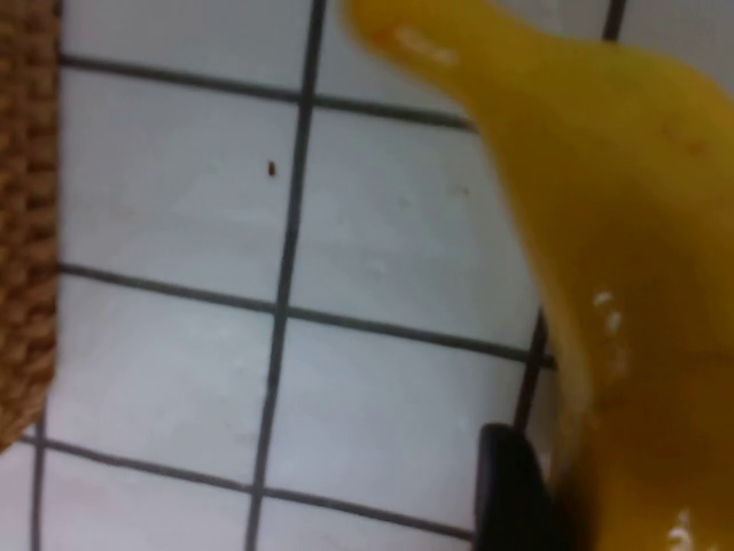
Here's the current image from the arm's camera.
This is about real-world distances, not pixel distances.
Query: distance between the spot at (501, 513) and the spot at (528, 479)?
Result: 1.1 centimeters
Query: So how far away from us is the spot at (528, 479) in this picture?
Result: 9.4 centimeters
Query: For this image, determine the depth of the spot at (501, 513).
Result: 8.5 centimeters
